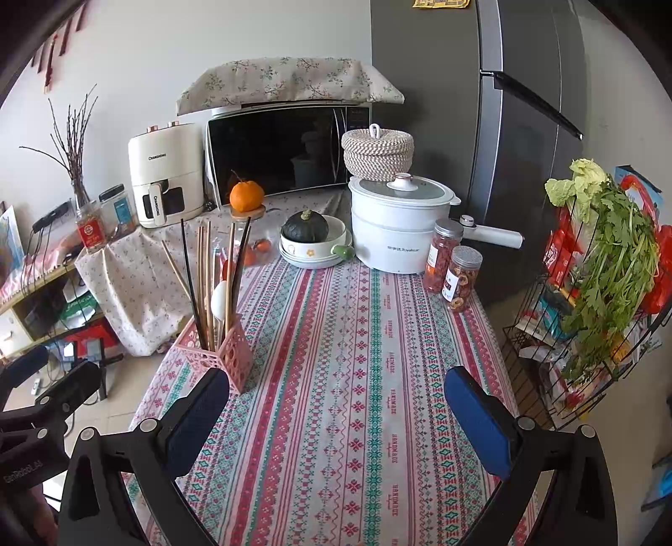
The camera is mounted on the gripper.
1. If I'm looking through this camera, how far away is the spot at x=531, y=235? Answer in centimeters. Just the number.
76.1
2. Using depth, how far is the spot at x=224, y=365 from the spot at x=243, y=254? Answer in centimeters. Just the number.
14.0
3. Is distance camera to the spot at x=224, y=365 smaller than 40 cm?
yes
